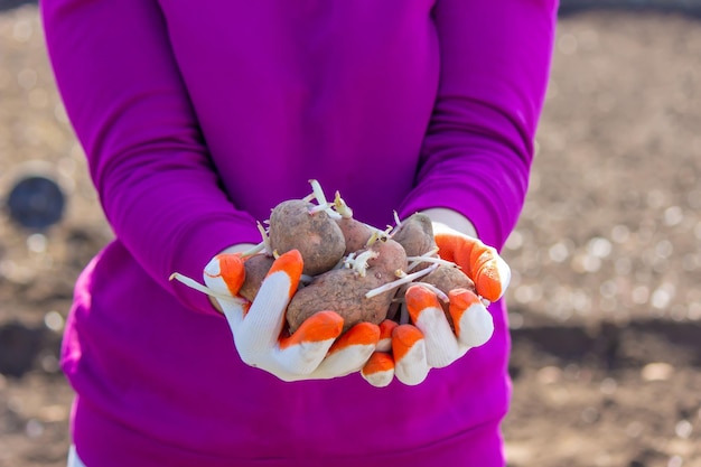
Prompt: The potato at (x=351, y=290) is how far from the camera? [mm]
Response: approximately 1149 millimeters

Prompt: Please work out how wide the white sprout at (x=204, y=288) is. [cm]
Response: approximately 0.5 centimeters

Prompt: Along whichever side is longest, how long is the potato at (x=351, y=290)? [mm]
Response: approximately 96 millimeters

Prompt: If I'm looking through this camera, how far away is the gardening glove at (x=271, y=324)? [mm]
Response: approximately 1129 millimeters

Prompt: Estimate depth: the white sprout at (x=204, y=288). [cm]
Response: approximately 117.9 centimeters

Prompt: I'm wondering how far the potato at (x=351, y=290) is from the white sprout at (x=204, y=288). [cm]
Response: approximately 11.4 centimeters

